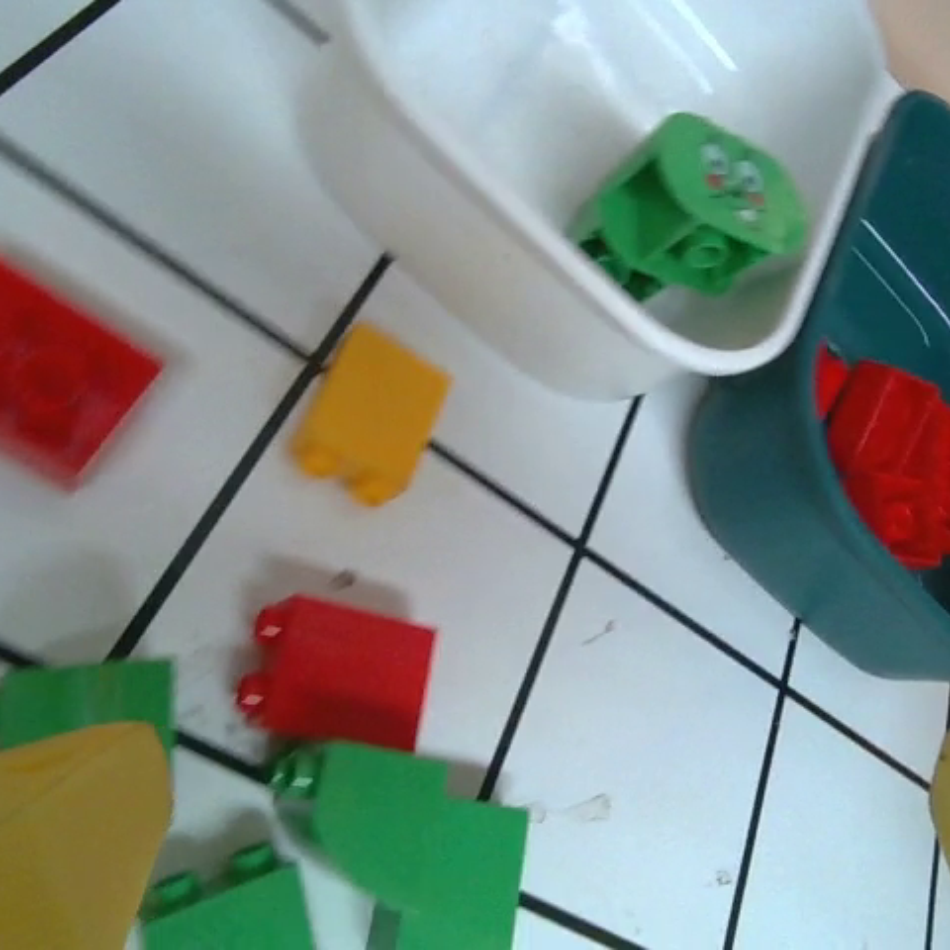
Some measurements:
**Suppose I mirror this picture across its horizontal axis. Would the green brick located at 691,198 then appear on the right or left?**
right

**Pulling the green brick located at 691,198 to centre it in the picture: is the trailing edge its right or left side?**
right

